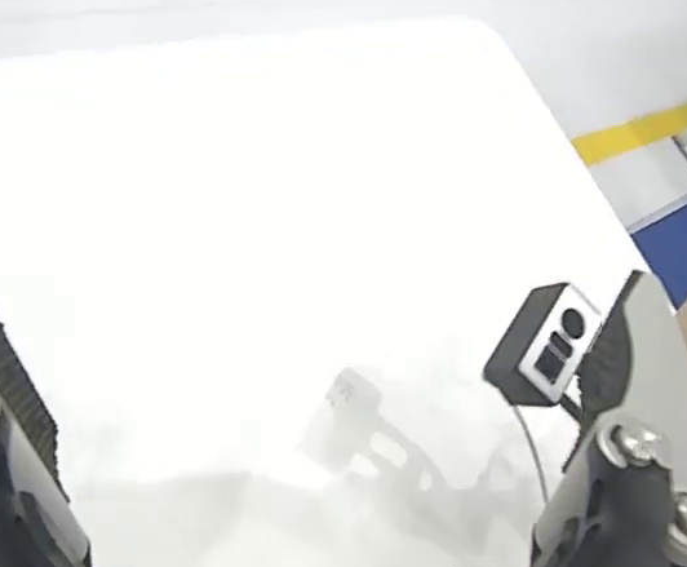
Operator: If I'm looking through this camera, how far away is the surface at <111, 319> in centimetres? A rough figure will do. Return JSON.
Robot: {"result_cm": 39}
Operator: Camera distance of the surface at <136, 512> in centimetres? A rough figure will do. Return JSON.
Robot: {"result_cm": 35}
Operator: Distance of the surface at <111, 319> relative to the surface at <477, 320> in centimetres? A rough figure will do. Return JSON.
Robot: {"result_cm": 30}
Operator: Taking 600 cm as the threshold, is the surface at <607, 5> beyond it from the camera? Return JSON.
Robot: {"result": false}
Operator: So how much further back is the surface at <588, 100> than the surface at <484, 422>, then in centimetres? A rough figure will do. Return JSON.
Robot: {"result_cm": 159}
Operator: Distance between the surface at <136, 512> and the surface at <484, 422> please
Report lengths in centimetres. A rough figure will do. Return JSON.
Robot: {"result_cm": 27}
